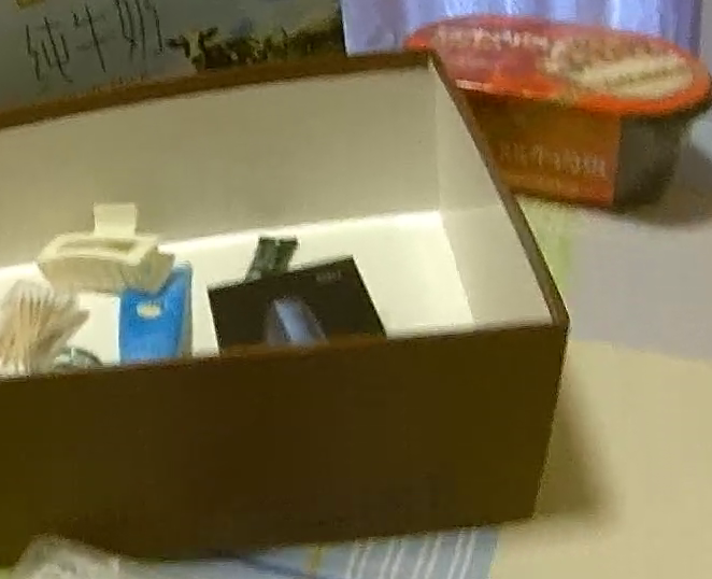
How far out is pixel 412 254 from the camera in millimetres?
500

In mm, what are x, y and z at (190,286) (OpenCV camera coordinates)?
(-101, -2, 488)

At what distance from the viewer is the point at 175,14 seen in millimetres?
524

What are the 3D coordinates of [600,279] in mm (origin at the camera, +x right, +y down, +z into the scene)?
(149, -9, 474)

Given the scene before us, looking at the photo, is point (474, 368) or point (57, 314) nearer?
point (474, 368)

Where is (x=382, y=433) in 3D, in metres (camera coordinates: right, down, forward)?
(0.010, 0.053, 0.298)

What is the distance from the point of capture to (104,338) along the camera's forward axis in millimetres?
458

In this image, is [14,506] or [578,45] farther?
[578,45]

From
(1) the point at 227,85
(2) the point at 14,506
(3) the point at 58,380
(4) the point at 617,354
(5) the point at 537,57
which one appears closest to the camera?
(3) the point at 58,380

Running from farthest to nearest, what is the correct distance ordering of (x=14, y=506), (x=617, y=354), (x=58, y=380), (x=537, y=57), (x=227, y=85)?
(x=537, y=57)
(x=227, y=85)
(x=617, y=354)
(x=14, y=506)
(x=58, y=380)

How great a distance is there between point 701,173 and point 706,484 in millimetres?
289

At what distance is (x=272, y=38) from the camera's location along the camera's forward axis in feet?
1.876

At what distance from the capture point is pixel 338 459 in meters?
0.306

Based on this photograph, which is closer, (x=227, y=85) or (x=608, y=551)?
(x=608, y=551)

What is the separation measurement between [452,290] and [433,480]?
0.173 meters

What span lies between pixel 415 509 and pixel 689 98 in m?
0.309

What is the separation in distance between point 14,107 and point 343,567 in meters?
0.332

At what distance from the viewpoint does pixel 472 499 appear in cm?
33.1

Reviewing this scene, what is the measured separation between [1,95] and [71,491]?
0.306 meters

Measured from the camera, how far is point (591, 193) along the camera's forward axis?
1.706ft

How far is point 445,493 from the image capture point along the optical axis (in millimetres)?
326

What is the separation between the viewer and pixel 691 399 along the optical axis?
15.60 inches

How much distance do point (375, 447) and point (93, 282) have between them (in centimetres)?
25.7
